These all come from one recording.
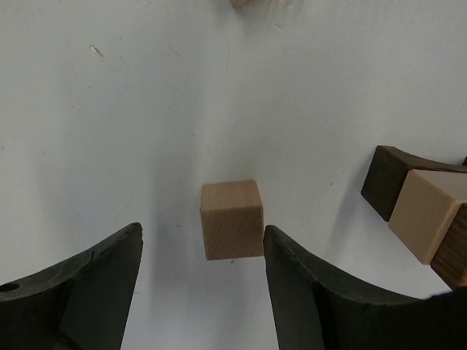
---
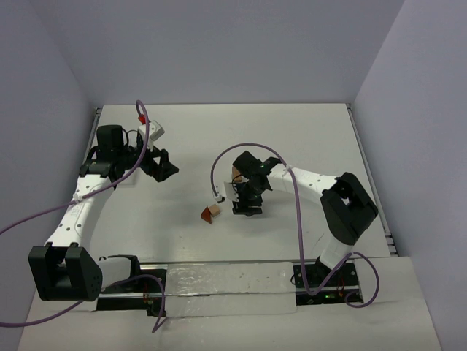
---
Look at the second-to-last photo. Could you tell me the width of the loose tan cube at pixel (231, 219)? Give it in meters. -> Approx. 0.029 m
